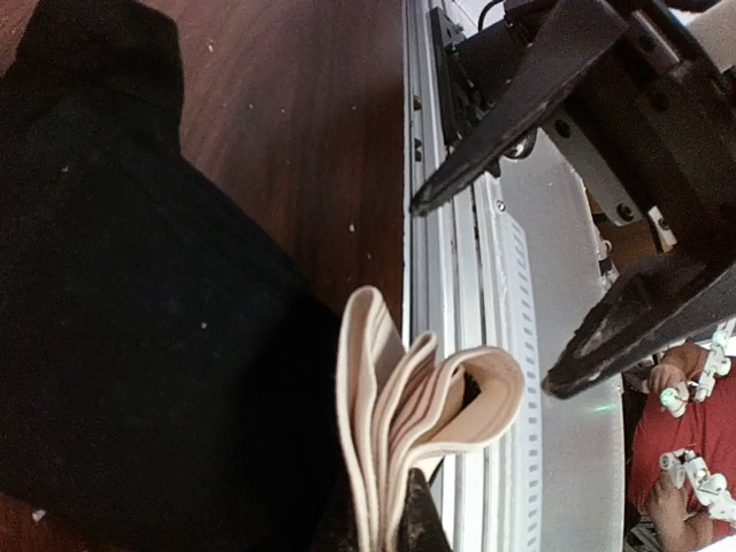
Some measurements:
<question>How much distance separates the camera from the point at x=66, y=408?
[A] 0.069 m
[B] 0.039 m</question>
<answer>A</answer>
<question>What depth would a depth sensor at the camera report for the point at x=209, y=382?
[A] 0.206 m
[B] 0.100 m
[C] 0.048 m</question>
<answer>B</answer>
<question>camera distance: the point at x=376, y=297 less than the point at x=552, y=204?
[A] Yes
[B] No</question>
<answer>A</answer>
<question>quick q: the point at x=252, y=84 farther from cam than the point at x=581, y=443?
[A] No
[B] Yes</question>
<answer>A</answer>
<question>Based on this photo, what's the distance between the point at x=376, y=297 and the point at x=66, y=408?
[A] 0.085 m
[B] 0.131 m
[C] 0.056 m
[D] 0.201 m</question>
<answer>A</answer>
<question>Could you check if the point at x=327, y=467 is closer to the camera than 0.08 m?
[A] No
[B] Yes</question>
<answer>A</answer>
